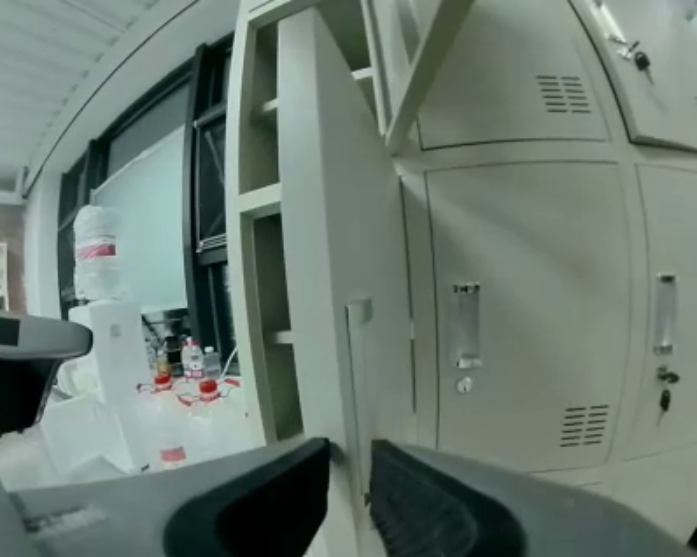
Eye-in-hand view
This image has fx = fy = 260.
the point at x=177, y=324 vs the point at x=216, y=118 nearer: point at x=216, y=118
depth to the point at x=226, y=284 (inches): 61.8
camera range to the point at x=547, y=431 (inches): 10.6
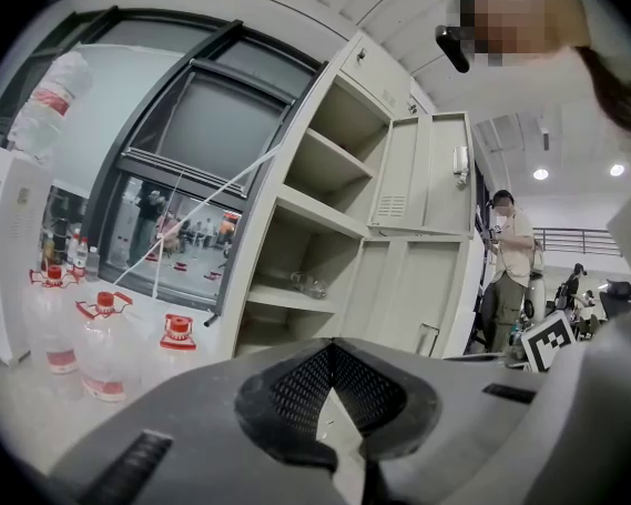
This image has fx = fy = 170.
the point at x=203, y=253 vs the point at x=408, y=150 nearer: point at x=408, y=150
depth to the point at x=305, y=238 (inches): 30.6
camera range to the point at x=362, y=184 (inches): 21.6
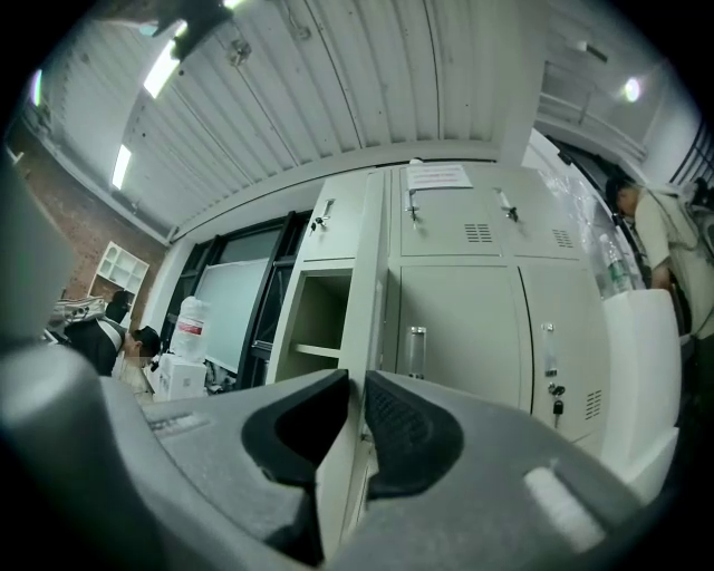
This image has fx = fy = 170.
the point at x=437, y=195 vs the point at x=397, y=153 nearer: point at x=437, y=195
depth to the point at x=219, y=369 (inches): 62.0
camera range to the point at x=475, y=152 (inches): 43.2
